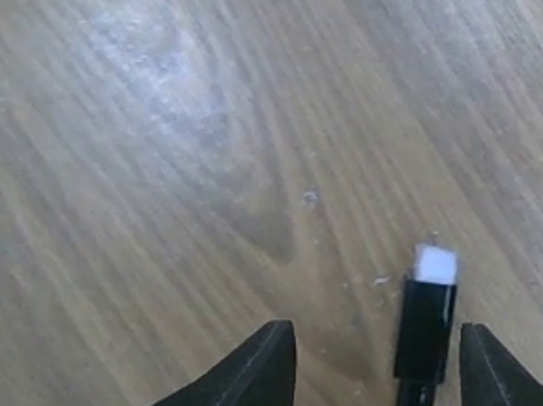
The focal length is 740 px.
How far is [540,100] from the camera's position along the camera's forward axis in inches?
6.63

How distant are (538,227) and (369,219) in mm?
41

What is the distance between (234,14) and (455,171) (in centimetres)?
6.4

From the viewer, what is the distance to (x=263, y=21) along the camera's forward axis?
17.8cm

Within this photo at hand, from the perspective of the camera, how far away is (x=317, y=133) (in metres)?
0.176

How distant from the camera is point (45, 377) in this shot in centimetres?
18.4

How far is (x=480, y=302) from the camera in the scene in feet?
0.556

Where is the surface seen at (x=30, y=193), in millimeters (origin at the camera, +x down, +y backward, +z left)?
(-2, -185, 55)

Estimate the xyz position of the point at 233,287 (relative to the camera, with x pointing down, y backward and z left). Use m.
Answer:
(0.020, -0.178, 0.009)

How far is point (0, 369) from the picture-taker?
0.609 feet

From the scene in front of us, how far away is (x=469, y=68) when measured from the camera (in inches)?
6.74

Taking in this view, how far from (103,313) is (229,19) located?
7.5 cm

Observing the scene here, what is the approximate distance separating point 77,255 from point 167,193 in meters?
0.026

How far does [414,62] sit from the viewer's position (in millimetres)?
173

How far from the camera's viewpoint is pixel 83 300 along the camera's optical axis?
0.183 metres

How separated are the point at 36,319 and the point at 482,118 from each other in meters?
0.116

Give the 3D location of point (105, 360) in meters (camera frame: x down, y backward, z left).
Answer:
(0.038, -0.182, 0.039)

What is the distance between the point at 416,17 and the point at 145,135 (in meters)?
0.070
